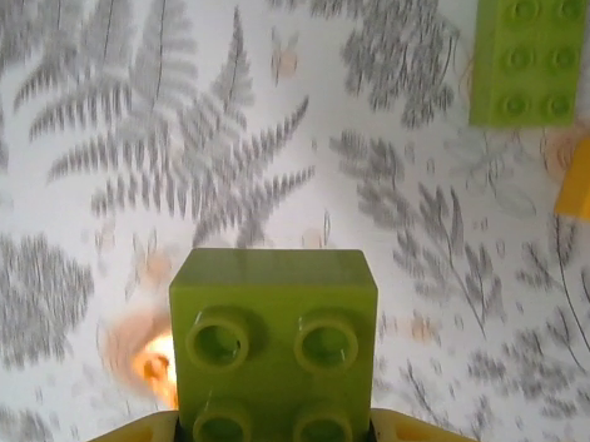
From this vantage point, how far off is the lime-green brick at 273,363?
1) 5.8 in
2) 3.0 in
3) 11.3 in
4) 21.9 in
2

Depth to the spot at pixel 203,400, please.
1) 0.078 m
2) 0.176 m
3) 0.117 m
1

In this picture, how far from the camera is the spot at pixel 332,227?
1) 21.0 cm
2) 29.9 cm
1

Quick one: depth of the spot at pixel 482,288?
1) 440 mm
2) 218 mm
2

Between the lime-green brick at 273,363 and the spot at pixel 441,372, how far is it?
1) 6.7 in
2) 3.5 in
1

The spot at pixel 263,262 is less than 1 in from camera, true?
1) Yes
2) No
2

